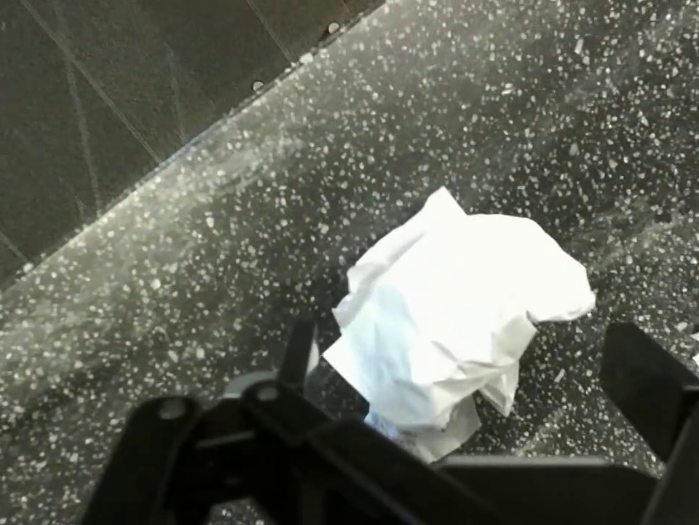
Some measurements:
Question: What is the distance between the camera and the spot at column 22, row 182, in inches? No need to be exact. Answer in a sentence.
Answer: From the viewpoint of this photo, the spot at column 22, row 182 is 38 inches away.

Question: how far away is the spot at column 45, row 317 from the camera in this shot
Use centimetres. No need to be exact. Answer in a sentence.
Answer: From where the picture was taken, the spot at column 45, row 317 is about 20 centimetres away.

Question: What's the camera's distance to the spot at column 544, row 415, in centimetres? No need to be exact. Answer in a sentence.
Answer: The z-distance from the camera to the spot at column 544, row 415 is 25 centimetres.

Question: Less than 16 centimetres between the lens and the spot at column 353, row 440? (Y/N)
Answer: Y.

